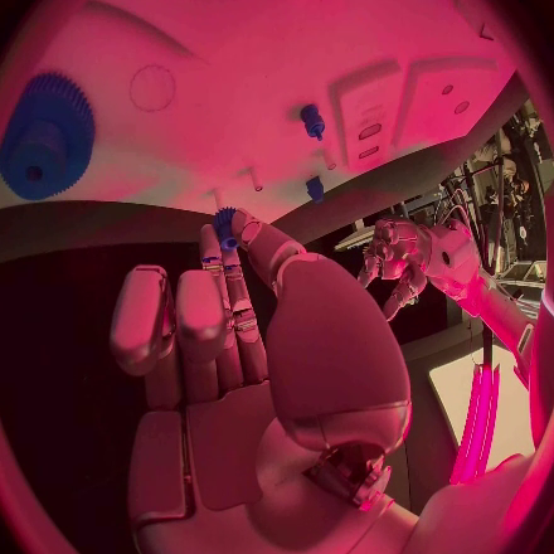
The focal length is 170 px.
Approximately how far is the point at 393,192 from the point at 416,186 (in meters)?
0.09

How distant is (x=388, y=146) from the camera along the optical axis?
0.518 ft

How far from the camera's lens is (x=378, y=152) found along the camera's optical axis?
164 mm

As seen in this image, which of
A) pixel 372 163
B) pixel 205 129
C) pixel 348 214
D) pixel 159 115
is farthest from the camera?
pixel 348 214

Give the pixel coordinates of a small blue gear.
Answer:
(226,223)

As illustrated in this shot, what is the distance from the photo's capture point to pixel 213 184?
0.14m

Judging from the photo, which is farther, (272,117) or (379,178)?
(379,178)

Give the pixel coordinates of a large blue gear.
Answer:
[45, 134]

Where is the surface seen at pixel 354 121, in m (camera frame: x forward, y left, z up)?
(0.109, -0.063, 0.102)

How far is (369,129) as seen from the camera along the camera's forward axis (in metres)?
0.12

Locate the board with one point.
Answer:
(290,47)

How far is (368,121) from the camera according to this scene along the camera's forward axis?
0.365 feet

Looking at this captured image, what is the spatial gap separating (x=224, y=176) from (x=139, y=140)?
81 millimetres

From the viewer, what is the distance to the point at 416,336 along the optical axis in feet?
7.37

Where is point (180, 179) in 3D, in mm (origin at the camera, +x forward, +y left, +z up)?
(119, 79, 65)

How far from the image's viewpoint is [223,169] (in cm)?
13.2

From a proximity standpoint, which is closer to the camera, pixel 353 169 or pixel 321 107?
pixel 321 107

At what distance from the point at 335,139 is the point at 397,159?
14.6 centimetres

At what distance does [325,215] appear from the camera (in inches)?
15.99

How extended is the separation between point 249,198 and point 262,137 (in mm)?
88
